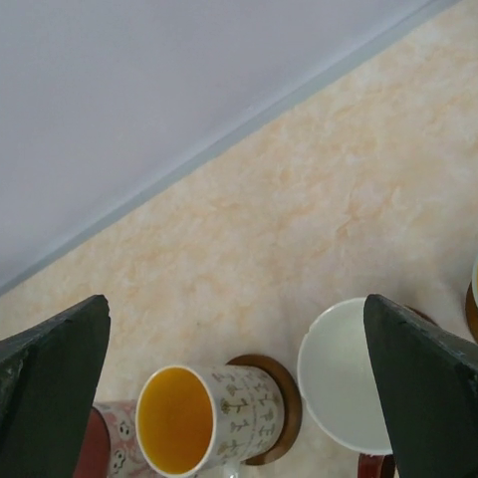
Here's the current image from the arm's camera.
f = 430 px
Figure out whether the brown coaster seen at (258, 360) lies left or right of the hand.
right
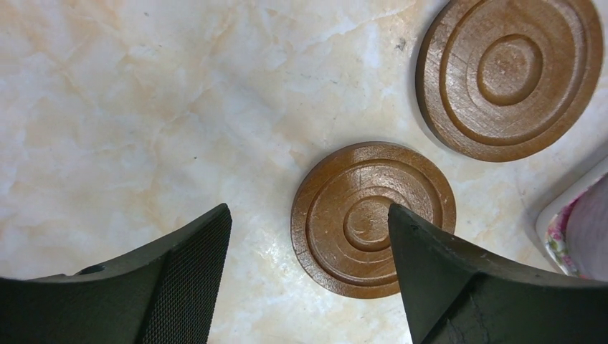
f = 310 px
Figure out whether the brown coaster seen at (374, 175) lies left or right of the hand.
right
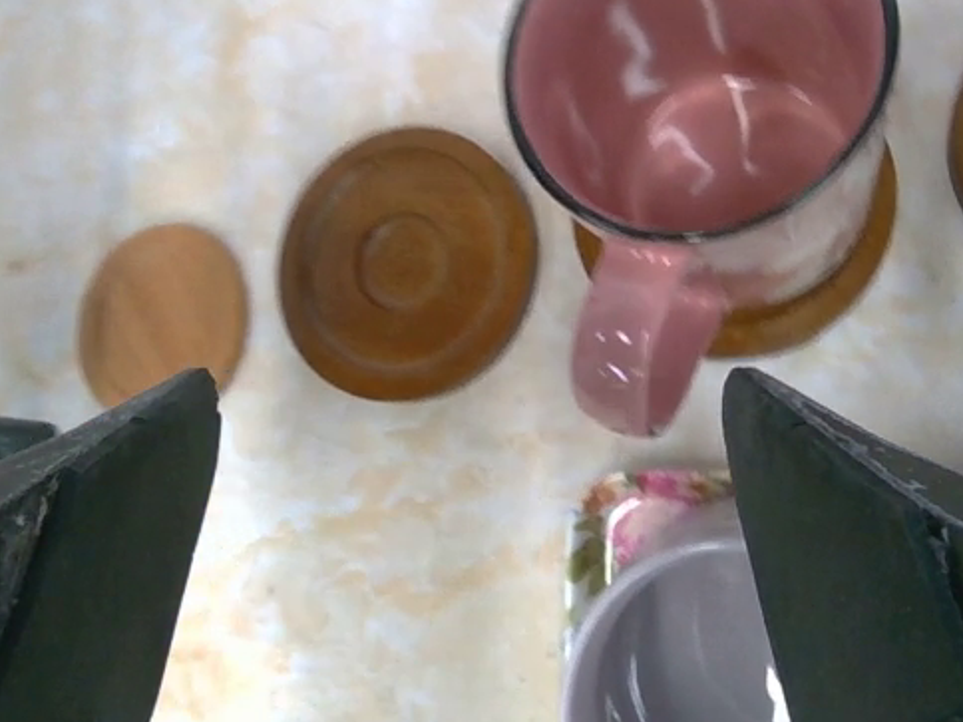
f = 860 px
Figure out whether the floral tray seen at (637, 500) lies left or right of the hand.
right
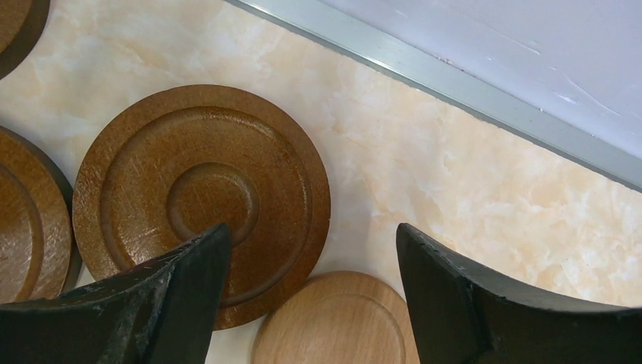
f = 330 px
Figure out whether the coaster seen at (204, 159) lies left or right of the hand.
left
